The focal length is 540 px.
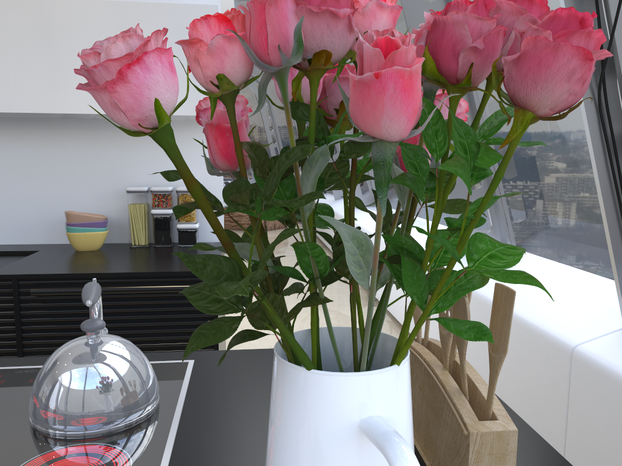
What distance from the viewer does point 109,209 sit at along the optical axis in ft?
9.59

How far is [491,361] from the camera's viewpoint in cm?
69

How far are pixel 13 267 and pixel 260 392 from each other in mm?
1668

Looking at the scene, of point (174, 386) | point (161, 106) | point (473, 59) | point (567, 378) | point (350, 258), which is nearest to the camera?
point (161, 106)

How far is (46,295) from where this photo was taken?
7.09 ft

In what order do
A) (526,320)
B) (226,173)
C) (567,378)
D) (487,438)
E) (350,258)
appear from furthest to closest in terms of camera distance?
(526,320)
(567,378)
(487,438)
(226,173)
(350,258)

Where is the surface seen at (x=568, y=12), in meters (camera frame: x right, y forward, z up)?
(0.16, 0.33, 0.13)

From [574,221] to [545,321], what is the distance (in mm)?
697

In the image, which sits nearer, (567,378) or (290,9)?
(290,9)

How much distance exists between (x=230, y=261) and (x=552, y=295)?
2431 millimetres

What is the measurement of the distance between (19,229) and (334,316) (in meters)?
2.55

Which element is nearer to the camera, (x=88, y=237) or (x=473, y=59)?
(x=473, y=59)

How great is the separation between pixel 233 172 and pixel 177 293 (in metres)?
1.82

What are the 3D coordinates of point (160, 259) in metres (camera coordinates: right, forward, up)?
(-0.69, 2.47, -0.12)

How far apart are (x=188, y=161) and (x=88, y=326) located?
2088 mm

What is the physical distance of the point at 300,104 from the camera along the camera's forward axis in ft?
1.40

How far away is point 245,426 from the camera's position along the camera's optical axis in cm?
92

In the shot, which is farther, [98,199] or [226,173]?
[98,199]

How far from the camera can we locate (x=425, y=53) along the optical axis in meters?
0.39

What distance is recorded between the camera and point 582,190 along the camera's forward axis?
2544mm

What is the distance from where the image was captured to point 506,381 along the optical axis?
8.16ft

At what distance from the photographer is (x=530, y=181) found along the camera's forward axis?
2998 millimetres

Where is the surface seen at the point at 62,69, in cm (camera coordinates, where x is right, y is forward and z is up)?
(-114, 248, 76)
